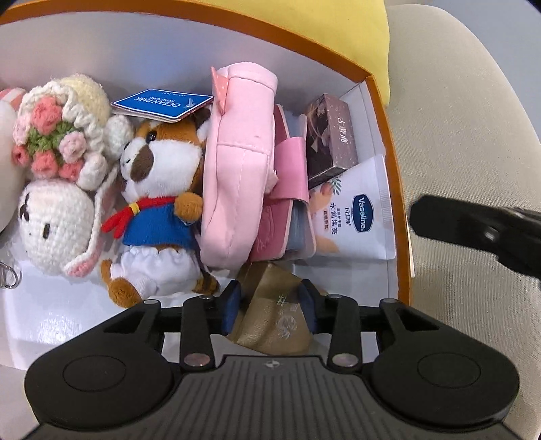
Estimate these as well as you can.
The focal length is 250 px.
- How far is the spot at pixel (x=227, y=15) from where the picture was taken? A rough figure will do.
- 0.10 m
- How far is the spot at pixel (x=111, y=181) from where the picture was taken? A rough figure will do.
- 0.13 m
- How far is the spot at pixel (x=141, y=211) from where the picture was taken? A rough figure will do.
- 0.12 m
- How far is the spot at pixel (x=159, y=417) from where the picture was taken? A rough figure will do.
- 0.04 m
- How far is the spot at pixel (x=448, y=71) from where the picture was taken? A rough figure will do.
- 0.28 m
